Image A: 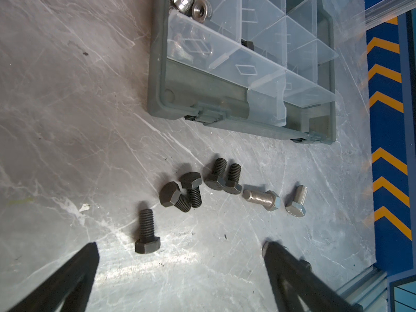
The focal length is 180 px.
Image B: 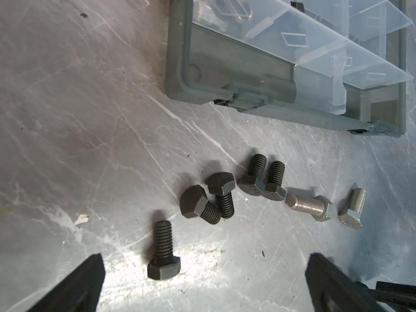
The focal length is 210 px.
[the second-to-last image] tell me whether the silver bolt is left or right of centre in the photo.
right

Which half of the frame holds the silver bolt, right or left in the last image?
right

